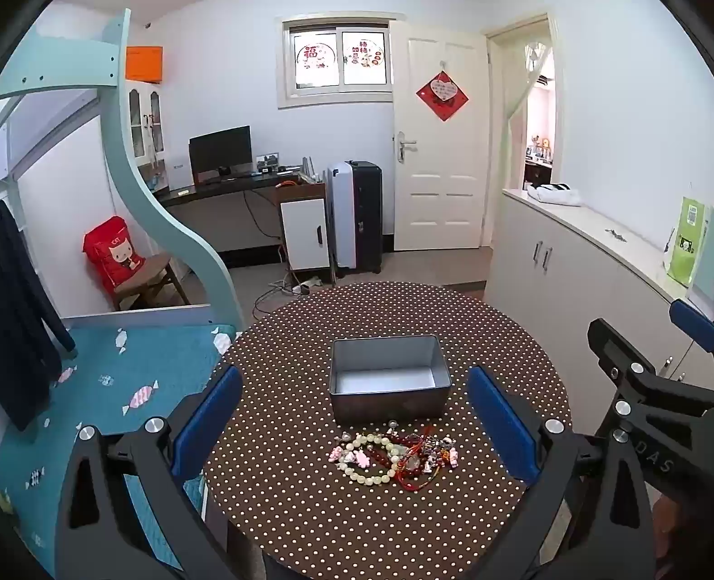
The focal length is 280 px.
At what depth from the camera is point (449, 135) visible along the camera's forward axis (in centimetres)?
189.4

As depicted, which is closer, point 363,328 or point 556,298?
point 363,328

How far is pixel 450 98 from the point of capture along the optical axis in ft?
5.645

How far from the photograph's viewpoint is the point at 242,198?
209.6cm

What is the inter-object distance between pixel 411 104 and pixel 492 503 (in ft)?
7.434

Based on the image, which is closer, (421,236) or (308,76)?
(308,76)

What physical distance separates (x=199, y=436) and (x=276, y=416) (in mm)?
308

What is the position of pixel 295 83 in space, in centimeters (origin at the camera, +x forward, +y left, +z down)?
(173.2, 48.4, -163.7)

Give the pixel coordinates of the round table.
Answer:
[310,509]

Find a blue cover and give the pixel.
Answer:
[106, 395]

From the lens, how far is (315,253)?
178.6 centimetres

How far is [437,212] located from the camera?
224.4 centimetres

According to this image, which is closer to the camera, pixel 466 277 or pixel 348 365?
pixel 348 365

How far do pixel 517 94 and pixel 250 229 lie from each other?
2547 mm

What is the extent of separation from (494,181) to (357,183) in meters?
1.302

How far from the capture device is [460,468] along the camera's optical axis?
0.871ft

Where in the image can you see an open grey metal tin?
(388, 378)

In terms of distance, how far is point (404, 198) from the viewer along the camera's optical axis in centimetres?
216.8

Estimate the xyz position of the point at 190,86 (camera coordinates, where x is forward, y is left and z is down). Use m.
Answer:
(1.475, 1.321, -1.618)

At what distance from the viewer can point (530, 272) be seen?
3.642 feet
